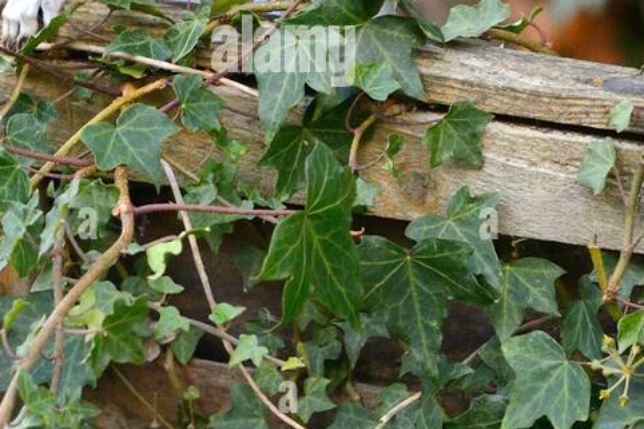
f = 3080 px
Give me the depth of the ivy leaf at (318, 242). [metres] About 1.054 metres
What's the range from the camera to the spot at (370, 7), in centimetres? About 109.0 centimetres
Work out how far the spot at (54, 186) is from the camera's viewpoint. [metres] About 1.112 metres
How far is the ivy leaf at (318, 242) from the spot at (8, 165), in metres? About 0.112 metres
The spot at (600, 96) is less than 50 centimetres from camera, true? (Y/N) N
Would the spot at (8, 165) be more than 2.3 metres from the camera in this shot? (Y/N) N
